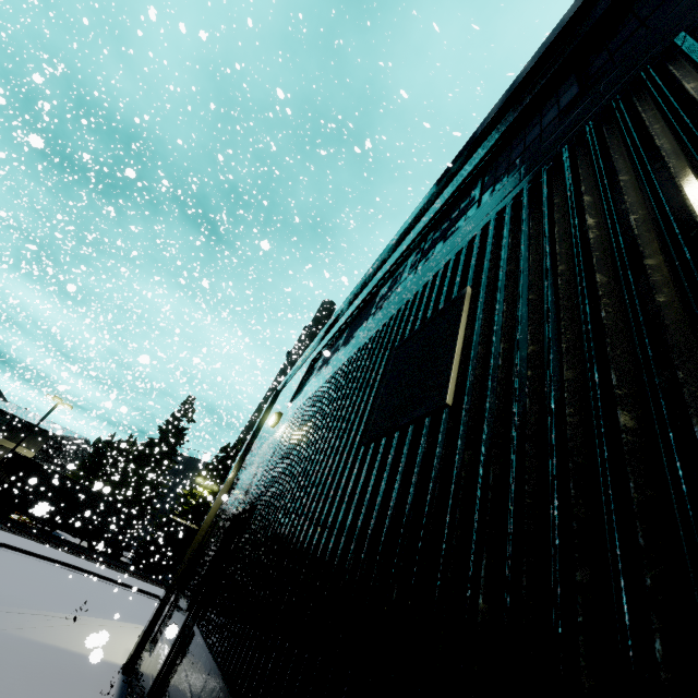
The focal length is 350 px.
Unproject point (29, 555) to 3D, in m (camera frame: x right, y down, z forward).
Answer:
(-17.15, 11.11, 18.77)

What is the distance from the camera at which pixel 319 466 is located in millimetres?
3475

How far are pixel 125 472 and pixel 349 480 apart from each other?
50871mm

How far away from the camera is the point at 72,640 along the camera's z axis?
330 inches

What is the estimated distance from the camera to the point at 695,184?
1.24 meters

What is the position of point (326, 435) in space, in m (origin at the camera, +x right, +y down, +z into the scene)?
(-0.25, 0.95, 3.83)

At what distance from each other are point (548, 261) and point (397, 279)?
12.8ft

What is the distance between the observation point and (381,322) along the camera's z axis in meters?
4.41

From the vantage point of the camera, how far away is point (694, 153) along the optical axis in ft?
4.34

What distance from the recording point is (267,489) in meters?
5.15

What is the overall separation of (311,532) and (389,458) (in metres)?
1.05

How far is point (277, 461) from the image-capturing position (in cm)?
563

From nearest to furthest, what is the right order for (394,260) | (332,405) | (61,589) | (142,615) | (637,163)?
(637,163) < (332,405) < (394,260) < (61,589) < (142,615)

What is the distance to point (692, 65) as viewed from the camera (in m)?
1.62

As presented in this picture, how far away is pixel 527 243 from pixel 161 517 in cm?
4799

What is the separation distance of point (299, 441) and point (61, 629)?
9.50 m

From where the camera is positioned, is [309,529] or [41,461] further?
[41,461]

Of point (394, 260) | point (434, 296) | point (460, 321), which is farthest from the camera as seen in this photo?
point (394, 260)

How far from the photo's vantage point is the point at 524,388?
146 cm

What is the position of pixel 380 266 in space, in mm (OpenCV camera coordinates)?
(607, -1608, 6816)

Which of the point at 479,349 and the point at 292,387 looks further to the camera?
the point at 292,387

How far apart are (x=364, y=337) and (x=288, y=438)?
2.34 metres

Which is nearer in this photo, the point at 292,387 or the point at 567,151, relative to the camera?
the point at 567,151
